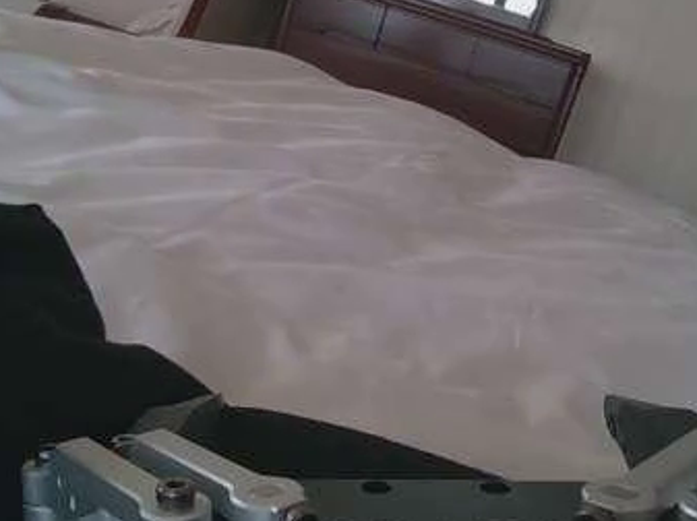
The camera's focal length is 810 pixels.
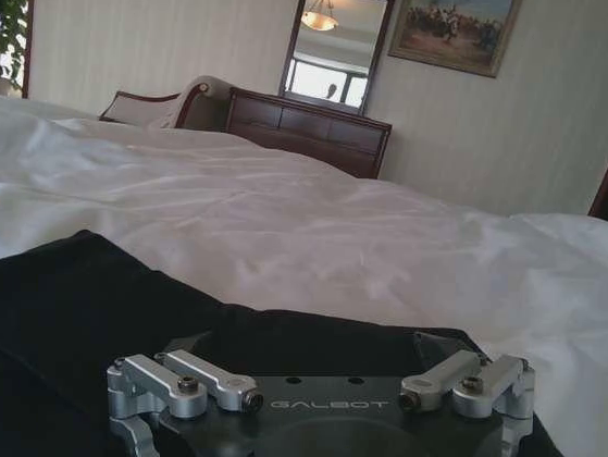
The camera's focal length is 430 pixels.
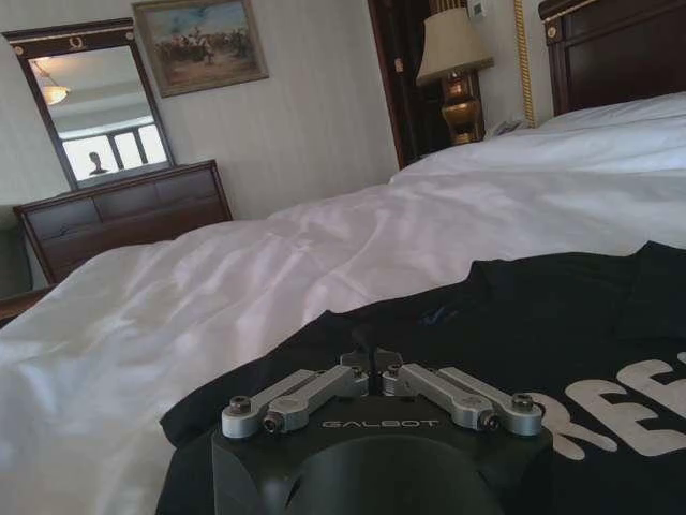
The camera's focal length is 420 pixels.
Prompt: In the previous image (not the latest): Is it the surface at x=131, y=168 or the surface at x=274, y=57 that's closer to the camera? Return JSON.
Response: {"answer": "surface at x=131, y=168"}

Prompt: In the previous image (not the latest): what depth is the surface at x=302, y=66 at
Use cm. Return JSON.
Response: {"answer_cm": 332}

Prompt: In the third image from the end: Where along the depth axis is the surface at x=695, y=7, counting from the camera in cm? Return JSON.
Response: {"answer_cm": 307}

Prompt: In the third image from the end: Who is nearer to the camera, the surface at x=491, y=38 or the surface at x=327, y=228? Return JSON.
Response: {"answer": "surface at x=327, y=228"}

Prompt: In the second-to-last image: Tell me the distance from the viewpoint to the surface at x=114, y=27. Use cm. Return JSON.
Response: {"answer_cm": 355}

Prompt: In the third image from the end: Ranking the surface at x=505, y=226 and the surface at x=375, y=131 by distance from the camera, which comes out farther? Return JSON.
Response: {"answer": "surface at x=375, y=131"}

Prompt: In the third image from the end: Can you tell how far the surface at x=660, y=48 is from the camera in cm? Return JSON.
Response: {"answer_cm": 314}

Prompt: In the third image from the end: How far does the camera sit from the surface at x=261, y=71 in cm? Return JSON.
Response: {"answer_cm": 126}

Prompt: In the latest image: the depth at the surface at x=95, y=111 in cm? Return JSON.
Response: {"answer_cm": 279}

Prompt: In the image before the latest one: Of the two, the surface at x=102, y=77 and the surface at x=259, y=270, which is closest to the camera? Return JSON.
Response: {"answer": "surface at x=259, y=270"}

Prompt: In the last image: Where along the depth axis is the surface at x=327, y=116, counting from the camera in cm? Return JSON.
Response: {"answer_cm": 344}

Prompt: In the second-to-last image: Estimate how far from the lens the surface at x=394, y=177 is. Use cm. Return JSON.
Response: {"answer_cm": 338}

